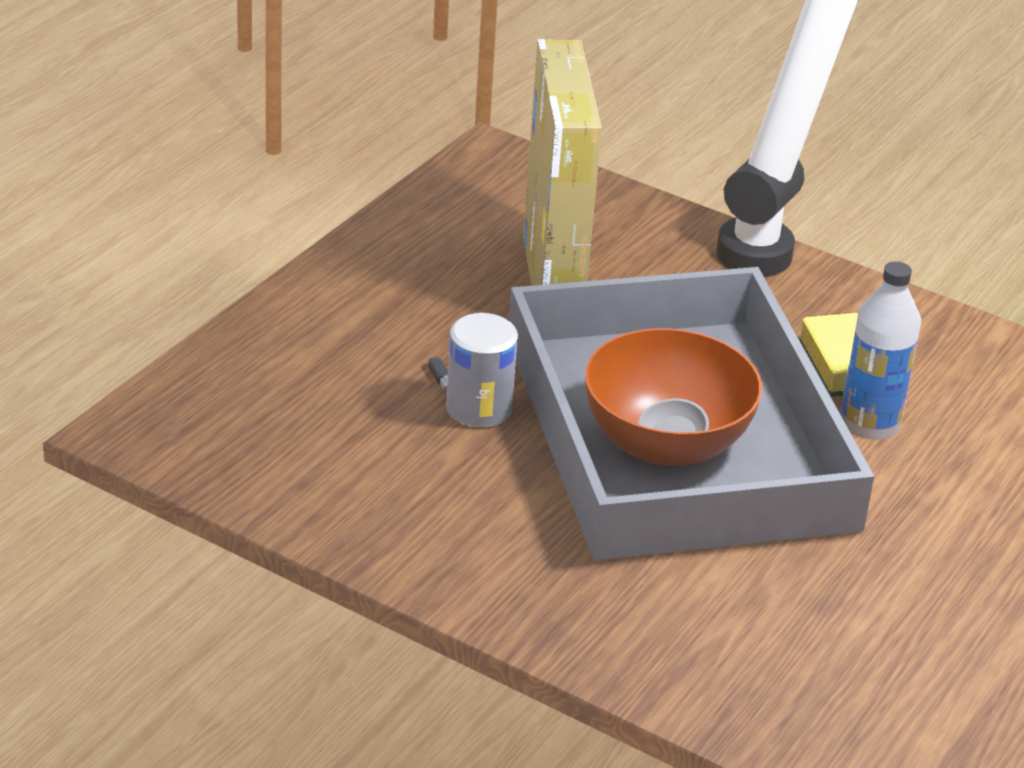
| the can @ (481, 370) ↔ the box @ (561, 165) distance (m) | 0.26 |
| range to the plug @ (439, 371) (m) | 2.75 |
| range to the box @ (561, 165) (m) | 2.71 |
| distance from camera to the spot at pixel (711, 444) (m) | 2.58 |
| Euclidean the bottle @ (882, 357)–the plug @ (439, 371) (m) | 0.50 |
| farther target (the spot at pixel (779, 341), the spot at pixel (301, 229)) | spot at pixel (301, 229) |
